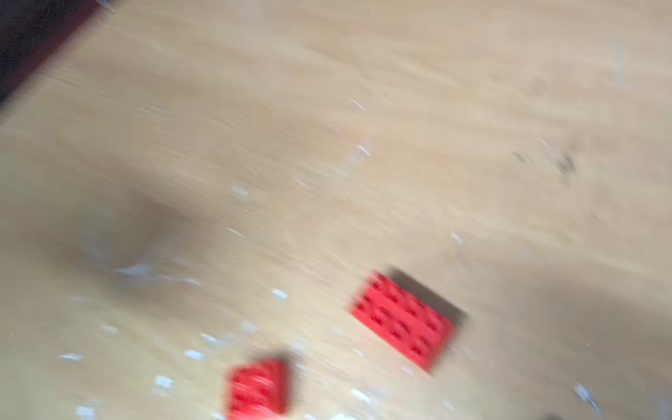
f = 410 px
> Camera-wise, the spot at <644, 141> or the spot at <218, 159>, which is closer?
the spot at <644, 141>
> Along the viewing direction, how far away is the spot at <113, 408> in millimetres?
~321mm
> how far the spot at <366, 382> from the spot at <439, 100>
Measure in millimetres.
~223mm
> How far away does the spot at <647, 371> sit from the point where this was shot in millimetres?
~196mm
